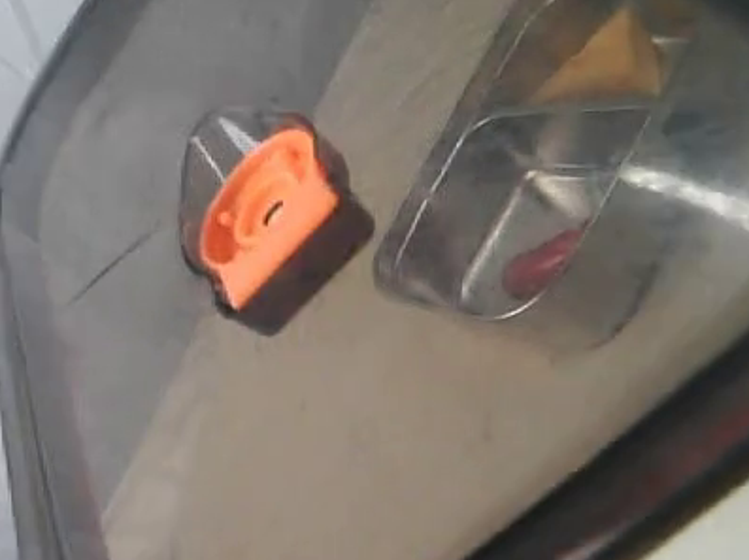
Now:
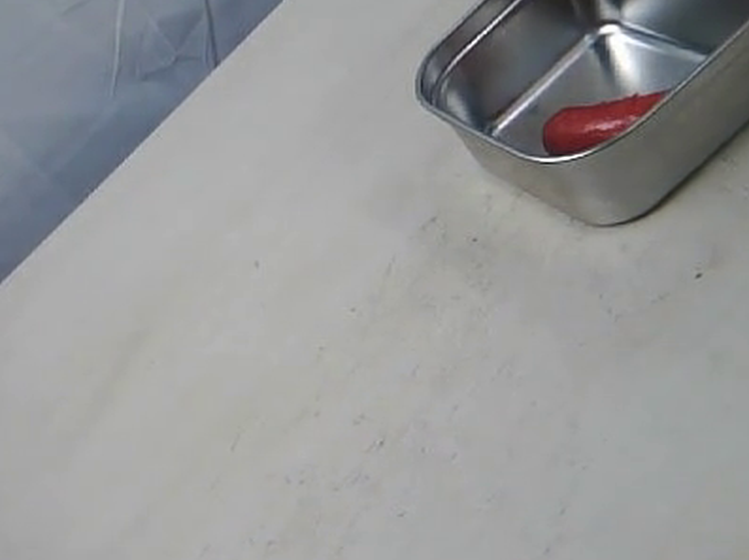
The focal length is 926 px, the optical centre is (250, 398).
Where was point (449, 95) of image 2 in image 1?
[410, 282]
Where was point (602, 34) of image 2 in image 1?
[528, 180]
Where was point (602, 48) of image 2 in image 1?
[533, 189]
